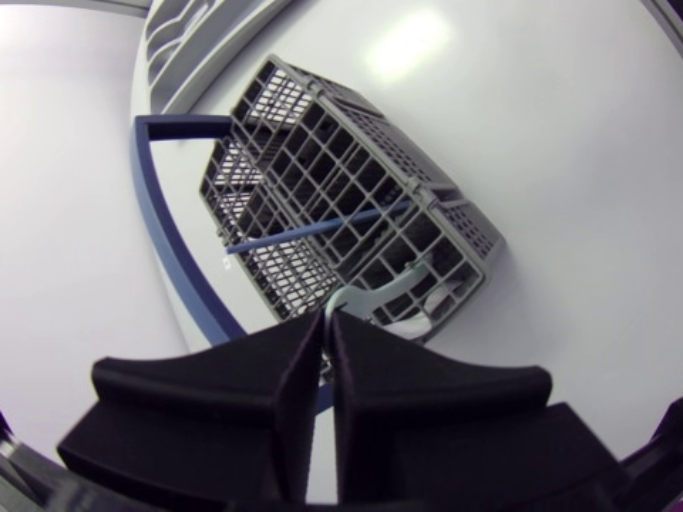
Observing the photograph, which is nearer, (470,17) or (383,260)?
(383,260)

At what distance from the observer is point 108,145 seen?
62.9 centimetres

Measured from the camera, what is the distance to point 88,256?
528 millimetres

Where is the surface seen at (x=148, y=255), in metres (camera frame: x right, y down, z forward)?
(-0.438, 0.005, 0.642)

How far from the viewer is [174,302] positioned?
618 millimetres

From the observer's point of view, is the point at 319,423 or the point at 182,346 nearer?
the point at 319,423

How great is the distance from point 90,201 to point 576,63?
33.84 inches

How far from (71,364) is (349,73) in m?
0.666

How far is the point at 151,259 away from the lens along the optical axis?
2.113 feet

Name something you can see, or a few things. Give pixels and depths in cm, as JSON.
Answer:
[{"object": "blue-handled utensil", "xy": [319, 229], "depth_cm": 19.9}]

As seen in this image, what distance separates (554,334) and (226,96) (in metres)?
0.504

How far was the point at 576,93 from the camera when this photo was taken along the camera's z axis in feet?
0.612

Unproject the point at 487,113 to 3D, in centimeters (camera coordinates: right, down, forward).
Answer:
(12.6, -12.0, 23.6)

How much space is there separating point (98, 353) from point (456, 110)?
0.696 m

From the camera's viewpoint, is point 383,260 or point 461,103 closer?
point 383,260

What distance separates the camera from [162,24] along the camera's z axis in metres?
0.464

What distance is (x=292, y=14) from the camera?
32.1cm

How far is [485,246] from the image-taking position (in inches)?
7.45
